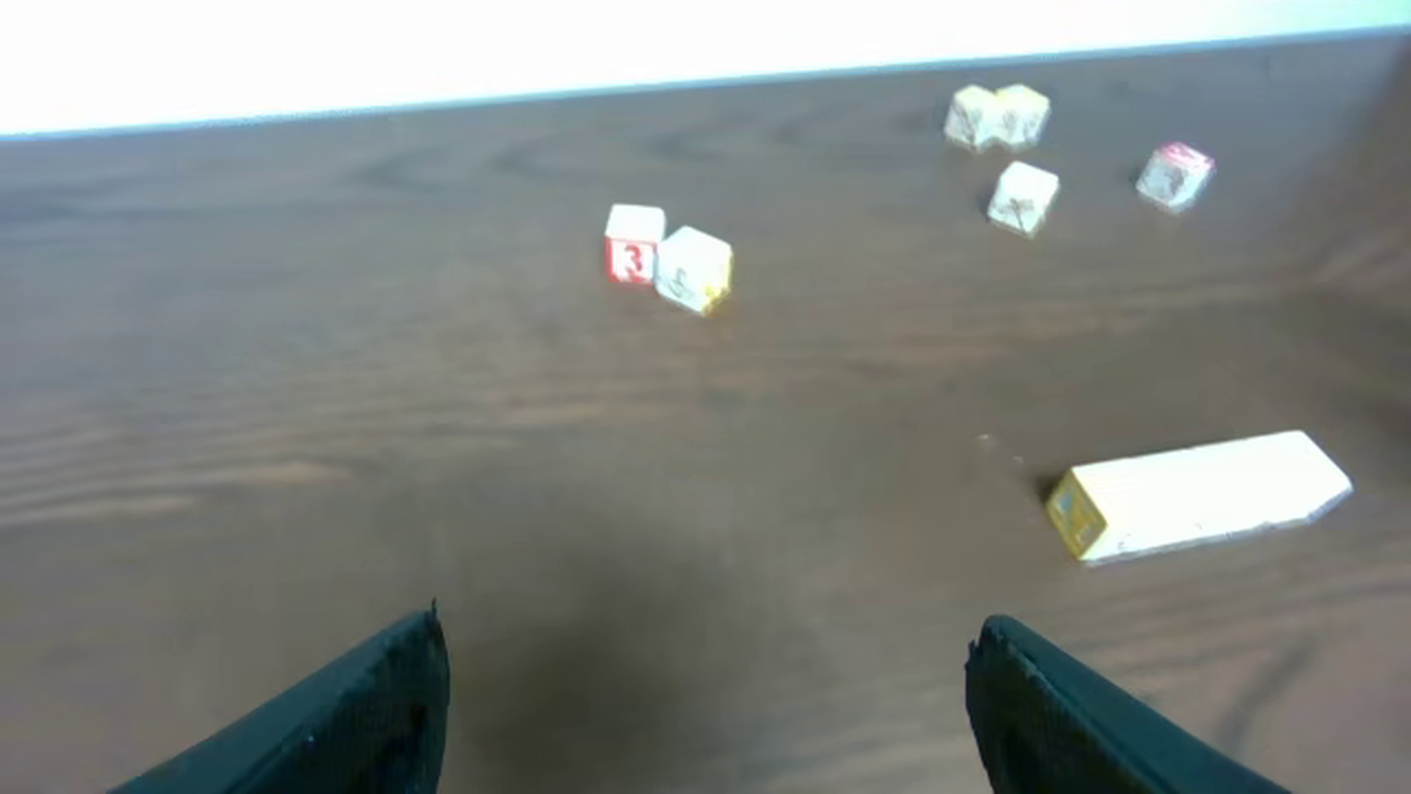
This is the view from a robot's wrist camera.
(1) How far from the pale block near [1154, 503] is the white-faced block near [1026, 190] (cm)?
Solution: 23.5 centimetres
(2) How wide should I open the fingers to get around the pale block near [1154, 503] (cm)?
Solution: 3.9 centimetres
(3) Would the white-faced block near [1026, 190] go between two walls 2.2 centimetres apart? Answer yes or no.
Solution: no
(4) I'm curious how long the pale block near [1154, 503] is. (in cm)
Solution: 12.3 centimetres
